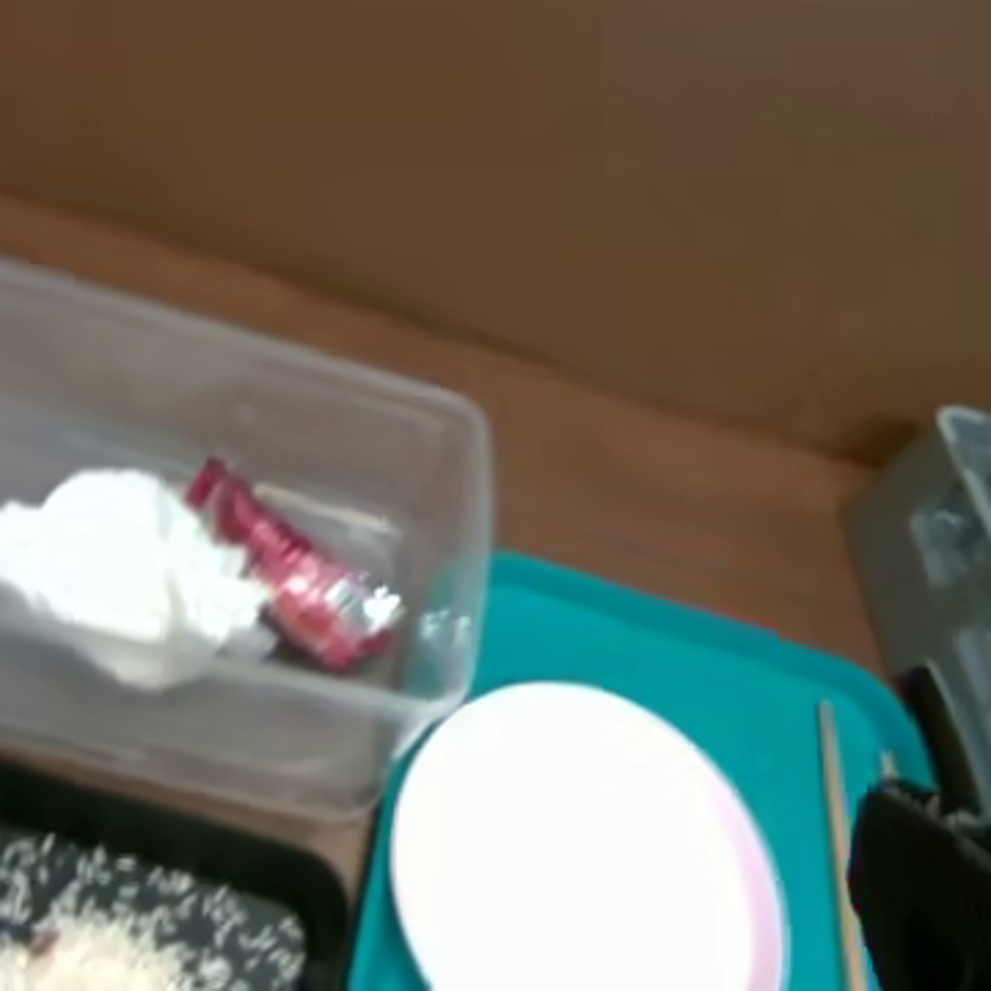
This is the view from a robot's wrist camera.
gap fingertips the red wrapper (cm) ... 35.5
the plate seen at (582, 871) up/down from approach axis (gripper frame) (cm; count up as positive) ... -26.6
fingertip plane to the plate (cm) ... 22.6
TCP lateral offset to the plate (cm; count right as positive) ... 7.1
